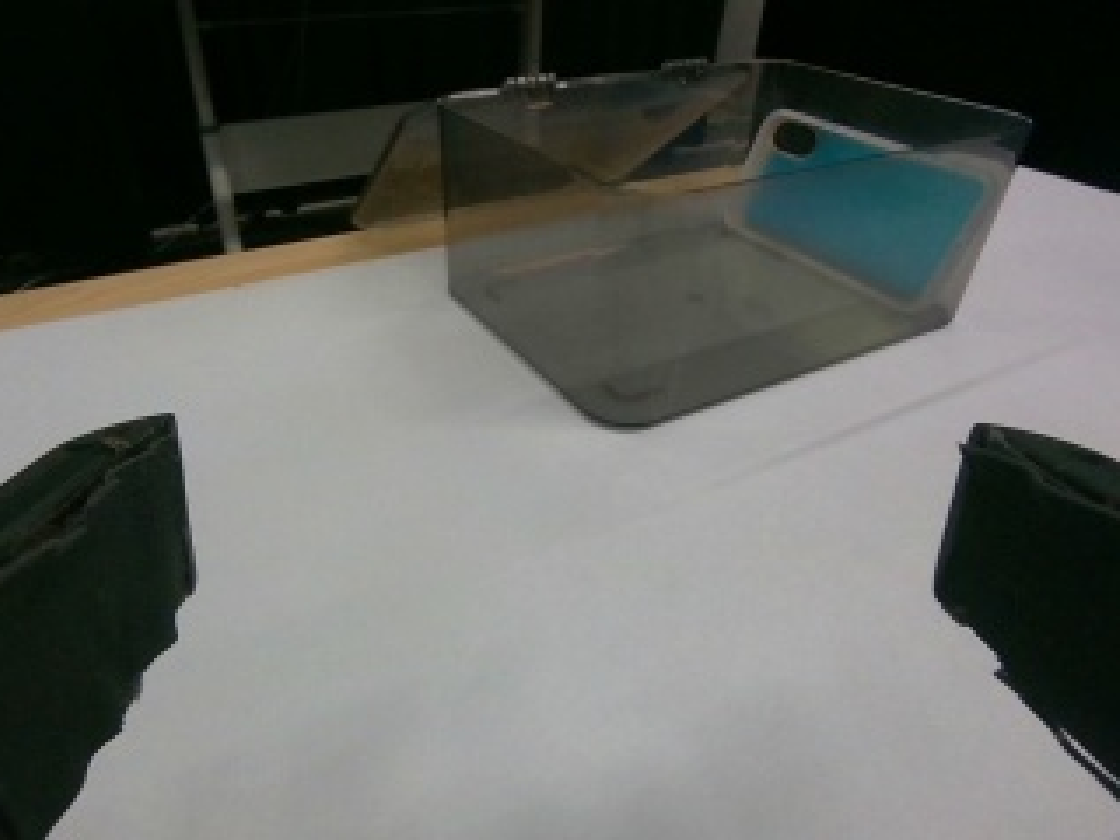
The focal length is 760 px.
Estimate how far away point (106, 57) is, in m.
1.421
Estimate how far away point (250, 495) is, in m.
0.279
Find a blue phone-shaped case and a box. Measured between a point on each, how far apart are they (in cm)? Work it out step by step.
Blue phone-shaped case: at (855, 211), depth ≈ 30.3 cm
Box: at (663, 299), depth ≈ 27.8 cm
Difference across the image ≈ 9.2 cm
Depth difference = 30.3 − 27.8 = 2.5 cm
Straight-line distance = √(difference across the image² + depth difference²) = √(9.2² + 2.5²) = 9.5 cm
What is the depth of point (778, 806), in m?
0.185
